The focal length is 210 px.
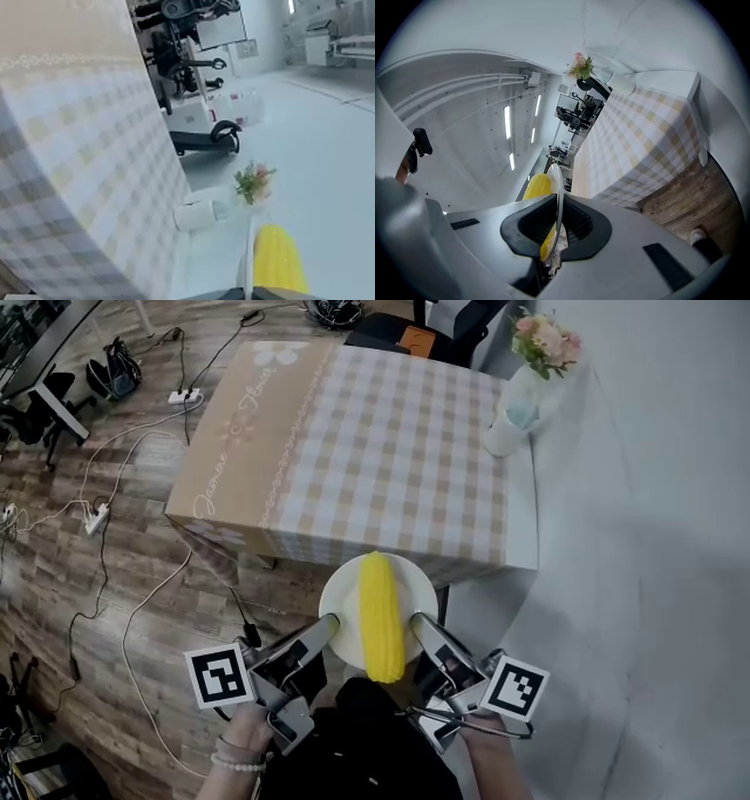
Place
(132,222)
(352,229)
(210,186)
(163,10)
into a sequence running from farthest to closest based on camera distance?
(163,10) → (210,186) → (352,229) → (132,222)

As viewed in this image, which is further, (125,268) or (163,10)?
(163,10)

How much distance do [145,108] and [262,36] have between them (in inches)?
205.00

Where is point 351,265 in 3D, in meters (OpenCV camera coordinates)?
(0.432, 0.306, 0.409)

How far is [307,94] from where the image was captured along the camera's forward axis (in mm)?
2255

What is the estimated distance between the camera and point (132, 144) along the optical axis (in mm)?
543

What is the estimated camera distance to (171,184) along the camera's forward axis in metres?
0.748

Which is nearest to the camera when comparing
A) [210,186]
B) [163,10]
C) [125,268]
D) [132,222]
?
[125,268]

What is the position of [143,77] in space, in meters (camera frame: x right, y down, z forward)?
(-0.153, -0.249, 0.747)

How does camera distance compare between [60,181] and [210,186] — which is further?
[210,186]

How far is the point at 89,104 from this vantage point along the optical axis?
1.352ft

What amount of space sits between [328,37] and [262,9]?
7.539 ft

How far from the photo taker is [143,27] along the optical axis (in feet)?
10.344

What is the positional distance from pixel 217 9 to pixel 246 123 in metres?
2.197

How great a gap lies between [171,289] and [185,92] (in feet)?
13.653

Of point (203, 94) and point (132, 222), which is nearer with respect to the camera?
point (132, 222)

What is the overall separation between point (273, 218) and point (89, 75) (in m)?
0.694

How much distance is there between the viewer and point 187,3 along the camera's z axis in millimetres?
2835

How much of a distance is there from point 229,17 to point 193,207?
4.129 metres

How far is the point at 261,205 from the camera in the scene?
2.594 feet

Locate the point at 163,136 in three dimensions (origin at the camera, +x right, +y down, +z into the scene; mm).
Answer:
(-87, -49, 798)

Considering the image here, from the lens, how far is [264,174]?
2.233 ft

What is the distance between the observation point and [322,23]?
3173mm
